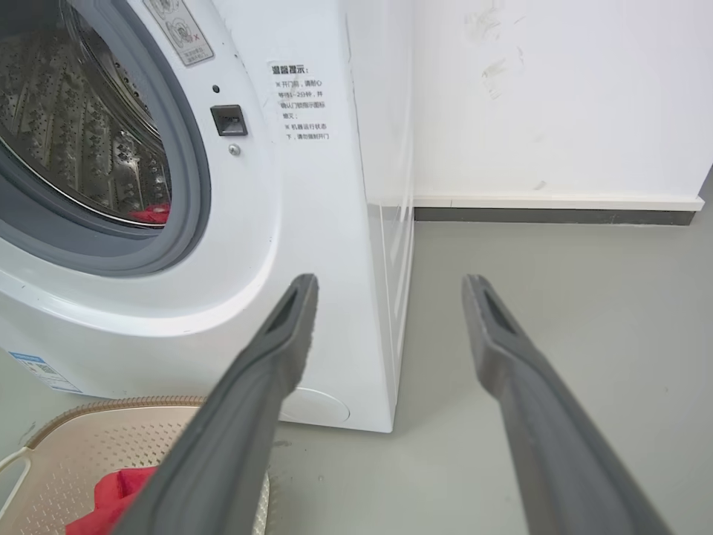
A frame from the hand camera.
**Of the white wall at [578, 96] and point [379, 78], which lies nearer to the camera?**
point [379, 78]

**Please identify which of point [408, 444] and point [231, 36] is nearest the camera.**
point [231, 36]

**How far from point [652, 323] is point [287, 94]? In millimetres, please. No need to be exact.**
771

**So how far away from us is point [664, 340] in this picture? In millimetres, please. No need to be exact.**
621

